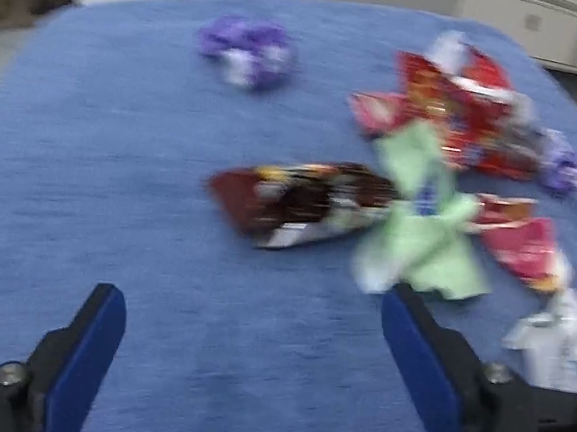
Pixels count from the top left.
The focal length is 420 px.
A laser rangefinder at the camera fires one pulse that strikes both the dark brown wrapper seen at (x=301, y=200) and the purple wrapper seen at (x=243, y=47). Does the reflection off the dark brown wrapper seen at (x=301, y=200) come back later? No.
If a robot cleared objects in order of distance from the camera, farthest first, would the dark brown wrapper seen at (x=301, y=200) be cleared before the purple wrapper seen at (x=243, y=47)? No.
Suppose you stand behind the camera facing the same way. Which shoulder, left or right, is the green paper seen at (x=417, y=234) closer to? Right.
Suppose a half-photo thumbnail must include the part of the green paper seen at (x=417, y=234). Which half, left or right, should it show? Right.
